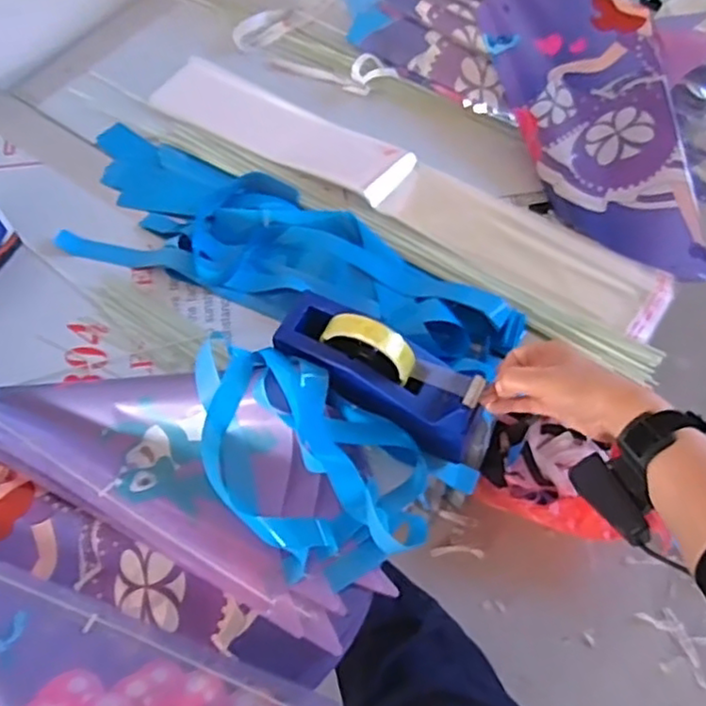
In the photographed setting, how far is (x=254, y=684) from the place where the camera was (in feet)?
1.866

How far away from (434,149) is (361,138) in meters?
0.099

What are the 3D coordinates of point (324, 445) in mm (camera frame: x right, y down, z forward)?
(-24, 82, 599)

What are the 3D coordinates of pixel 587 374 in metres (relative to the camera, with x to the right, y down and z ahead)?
(0.184, 0.017, 0.519)

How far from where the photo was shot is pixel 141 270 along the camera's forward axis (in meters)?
0.790

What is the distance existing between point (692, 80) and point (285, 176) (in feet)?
1.704

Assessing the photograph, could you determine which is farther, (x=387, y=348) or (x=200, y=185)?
(x=200, y=185)

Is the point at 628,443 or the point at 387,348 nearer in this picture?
the point at 628,443

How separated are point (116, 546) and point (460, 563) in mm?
599

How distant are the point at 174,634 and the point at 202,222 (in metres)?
0.448

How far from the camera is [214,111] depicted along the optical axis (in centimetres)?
92.2

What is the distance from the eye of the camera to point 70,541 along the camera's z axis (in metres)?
0.628

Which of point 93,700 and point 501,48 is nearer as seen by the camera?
point 93,700

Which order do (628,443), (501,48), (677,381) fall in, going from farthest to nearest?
(677,381)
(501,48)
(628,443)

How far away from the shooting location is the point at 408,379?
0.615 metres

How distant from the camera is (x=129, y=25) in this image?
102.4cm

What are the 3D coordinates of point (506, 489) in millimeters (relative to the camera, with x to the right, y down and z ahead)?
(239, 212, 1028)

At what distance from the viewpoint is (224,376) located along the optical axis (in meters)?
0.623

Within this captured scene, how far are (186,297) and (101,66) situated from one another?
429 millimetres

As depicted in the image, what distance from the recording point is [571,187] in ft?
2.609

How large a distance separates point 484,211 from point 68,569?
58.5 centimetres

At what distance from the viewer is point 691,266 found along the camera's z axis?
29.83 inches

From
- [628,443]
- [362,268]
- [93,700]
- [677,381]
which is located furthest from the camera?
[677,381]
